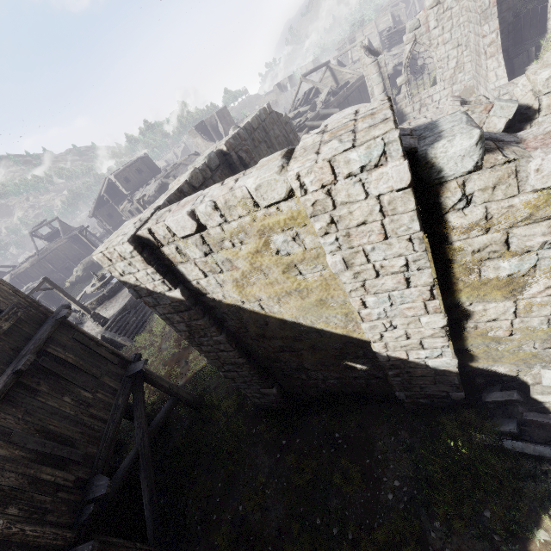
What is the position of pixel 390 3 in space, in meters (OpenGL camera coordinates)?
(28.13, 66.49, -67.44)

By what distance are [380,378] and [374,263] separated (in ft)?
13.4

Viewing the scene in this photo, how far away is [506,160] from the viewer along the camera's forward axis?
306 centimetres

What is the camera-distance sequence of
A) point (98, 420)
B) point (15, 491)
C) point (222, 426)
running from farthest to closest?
point (222, 426) → point (98, 420) → point (15, 491)

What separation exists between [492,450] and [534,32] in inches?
889

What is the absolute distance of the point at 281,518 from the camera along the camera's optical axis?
7.04 m

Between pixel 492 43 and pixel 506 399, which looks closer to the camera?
pixel 506 399

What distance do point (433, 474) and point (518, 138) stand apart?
19.7 feet

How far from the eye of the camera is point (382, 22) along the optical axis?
45.8 meters

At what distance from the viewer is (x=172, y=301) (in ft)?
20.2

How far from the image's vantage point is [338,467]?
7070 mm

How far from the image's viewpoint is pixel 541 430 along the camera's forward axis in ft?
16.4

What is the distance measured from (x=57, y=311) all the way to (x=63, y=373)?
6.09 feet

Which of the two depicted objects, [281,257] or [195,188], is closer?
[281,257]

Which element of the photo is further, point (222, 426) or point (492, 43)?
point (492, 43)

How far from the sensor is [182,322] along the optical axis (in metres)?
6.69

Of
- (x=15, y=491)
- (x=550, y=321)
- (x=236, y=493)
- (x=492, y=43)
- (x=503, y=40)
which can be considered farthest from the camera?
(x=503, y=40)

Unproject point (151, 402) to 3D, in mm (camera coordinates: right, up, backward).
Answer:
(-6208, -6381, -13844)

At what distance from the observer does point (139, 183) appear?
41906mm

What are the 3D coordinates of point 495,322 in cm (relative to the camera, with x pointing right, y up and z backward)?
(376, -80, -471)

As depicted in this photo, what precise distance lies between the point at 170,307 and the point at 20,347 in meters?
3.95

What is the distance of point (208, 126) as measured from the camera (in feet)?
172

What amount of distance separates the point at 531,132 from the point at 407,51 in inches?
744
